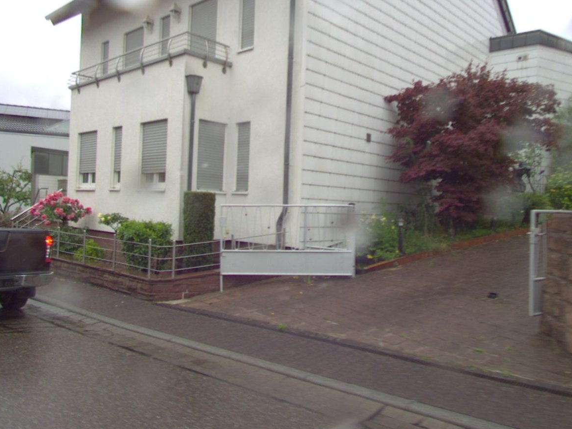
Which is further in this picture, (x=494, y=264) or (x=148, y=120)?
(x=148, y=120)

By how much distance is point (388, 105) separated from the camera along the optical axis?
448 inches

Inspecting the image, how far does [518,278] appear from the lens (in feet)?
25.6

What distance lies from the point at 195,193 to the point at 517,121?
7.03 m

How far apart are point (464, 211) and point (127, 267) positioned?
693cm

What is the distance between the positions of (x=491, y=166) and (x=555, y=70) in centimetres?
696

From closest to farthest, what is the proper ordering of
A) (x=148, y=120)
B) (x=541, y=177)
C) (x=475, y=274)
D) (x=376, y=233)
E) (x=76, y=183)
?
(x=475, y=274), (x=376, y=233), (x=148, y=120), (x=76, y=183), (x=541, y=177)

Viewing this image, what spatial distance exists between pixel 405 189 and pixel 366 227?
3.17m

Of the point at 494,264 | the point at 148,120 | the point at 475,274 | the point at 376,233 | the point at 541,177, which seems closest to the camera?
the point at 475,274

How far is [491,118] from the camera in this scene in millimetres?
10951

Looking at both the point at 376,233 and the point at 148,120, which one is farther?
the point at 148,120

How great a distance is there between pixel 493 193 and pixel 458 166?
1691mm

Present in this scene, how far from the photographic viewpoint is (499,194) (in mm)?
11041

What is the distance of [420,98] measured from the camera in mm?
11036

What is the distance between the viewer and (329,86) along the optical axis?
9687mm

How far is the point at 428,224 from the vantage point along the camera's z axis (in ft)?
34.4

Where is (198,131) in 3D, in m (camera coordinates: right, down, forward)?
(-1.80, -1.67, 10.02)

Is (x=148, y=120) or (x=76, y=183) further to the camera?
(x=76, y=183)

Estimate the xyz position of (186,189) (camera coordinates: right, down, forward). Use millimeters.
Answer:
(-2007, -486, 9831)

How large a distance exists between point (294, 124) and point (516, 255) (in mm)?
4763

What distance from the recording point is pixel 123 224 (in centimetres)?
922

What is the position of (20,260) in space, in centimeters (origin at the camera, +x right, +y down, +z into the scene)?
(-361, 60, 658)

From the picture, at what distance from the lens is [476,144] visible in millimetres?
9215
